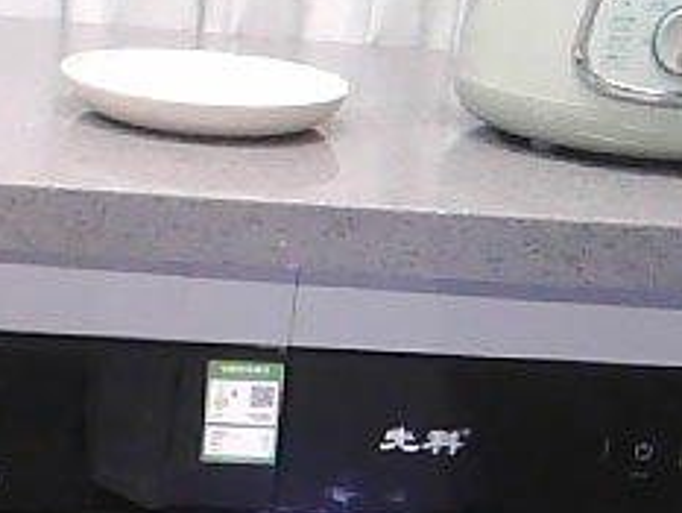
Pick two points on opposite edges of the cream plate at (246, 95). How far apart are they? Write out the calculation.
True size ≈ 17.4 cm
Edge pixels: (76, 88), (342, 99)
Size in pixels = sqrt((342 - 76)^2 + (99 - 88)^2) = 266 px
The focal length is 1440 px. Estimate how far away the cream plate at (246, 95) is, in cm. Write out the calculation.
Depth = focal length * true size / size in pixels = 1440 * 17.4 / 266 = 94.2 cm
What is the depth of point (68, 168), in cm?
83.5
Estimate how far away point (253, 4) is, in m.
1.368
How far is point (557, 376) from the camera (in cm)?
85.6
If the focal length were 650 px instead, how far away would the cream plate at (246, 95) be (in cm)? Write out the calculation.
Depth = focal length * true size / size in pixels = 650 * 17.4 / 266 = 42.5 cm
